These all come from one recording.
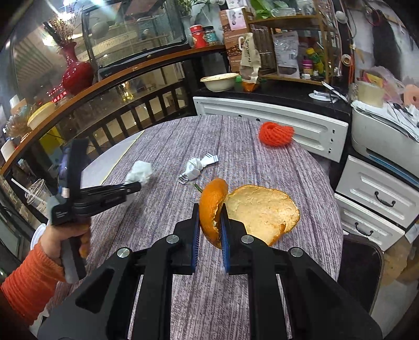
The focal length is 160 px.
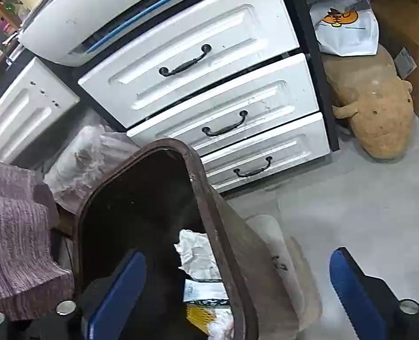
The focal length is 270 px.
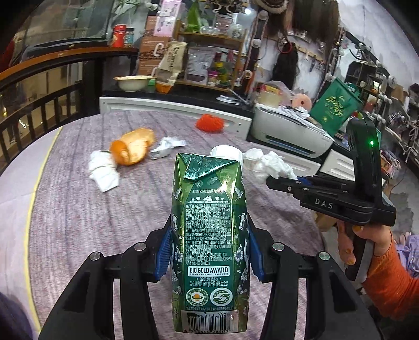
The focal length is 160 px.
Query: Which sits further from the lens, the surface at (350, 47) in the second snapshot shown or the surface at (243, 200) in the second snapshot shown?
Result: the surface at (243, 200) in the second snapshot shown
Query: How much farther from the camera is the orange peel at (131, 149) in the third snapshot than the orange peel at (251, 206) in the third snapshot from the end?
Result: 0.12 m
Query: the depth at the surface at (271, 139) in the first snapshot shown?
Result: 0.32 m
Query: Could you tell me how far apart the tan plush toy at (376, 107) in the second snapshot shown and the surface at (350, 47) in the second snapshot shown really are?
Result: 0.18 m
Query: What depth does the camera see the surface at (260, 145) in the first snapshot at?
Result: 0.35 m
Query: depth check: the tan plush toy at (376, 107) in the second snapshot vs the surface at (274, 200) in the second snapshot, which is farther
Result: the surface at (274, 200) in the second snapshot
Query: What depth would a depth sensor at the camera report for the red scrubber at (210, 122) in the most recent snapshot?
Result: 0.43 m
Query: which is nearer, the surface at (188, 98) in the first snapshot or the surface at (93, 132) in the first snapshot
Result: the surface at (93, 132) in the first snapshot
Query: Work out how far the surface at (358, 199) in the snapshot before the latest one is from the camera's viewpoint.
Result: 0.69 m
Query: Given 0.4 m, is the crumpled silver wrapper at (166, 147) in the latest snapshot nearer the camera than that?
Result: yes
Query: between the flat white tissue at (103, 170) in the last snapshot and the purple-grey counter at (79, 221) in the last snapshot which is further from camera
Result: the flat white tissue
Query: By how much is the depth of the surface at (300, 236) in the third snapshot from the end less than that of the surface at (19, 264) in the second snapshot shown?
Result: 0.07 m
